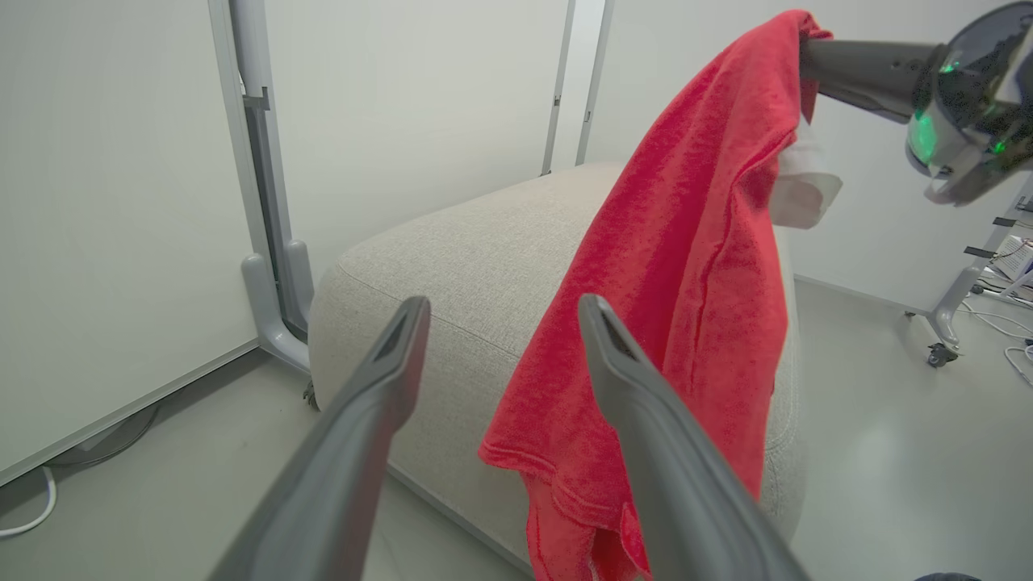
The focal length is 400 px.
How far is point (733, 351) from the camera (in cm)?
16.2
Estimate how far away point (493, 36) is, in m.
0.998
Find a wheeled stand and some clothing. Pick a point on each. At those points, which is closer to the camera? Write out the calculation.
Wheeled stand: pixel (943, 322), depth ≈ 107.0 cm
Clothing: pixel (686, 243), depth ≈ 19.2 cm
Depths: 19.2 < 107.0
Closer to the camera: clothing
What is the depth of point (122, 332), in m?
0.524
